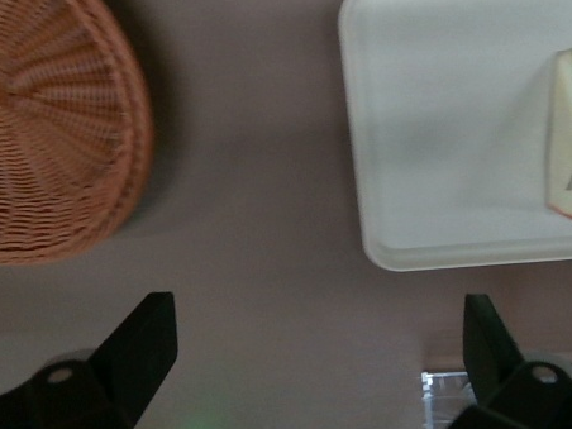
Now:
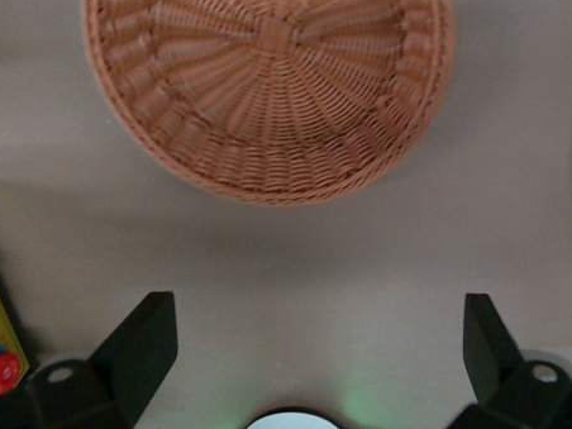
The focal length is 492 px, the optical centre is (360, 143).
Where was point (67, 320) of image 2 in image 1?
out of view
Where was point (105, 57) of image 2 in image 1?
out of view
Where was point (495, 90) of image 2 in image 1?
[245, 141]
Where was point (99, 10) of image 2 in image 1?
out of view
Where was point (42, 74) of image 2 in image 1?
out of view
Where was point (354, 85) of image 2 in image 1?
[85, 137]
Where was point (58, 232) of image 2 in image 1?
out of view
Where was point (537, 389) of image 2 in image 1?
on the gripper
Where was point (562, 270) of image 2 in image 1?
[365, 328]
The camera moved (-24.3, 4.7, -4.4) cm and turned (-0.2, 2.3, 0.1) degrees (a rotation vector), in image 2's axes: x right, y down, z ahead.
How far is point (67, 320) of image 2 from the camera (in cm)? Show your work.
Match in image 1: out of view, so can't triangulate
Depth ~ 57.9 cm
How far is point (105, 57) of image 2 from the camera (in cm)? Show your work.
Match in image 1: out of view, so can't triangulate
Depth ~ 39.6 cm
